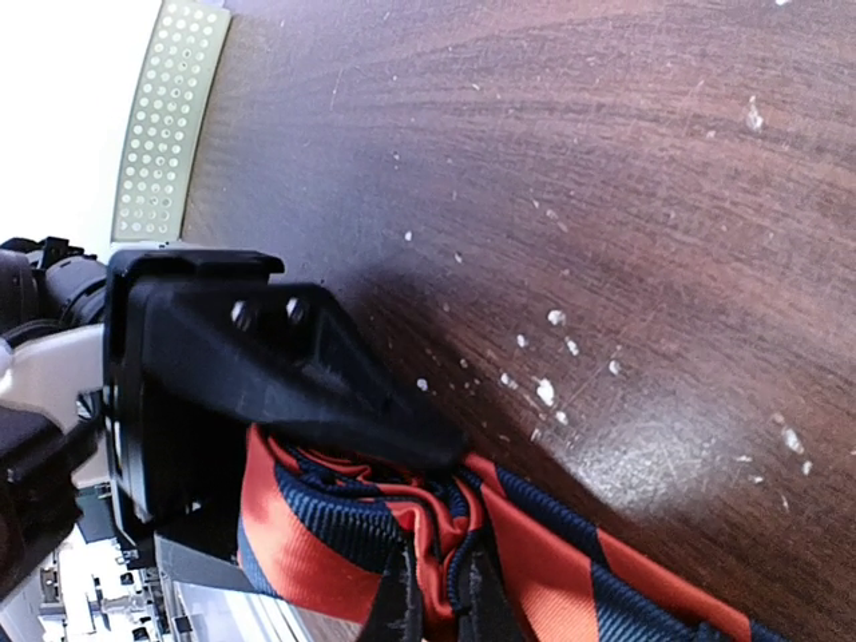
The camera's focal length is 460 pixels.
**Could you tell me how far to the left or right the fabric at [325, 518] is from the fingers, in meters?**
Left 0.024 meters

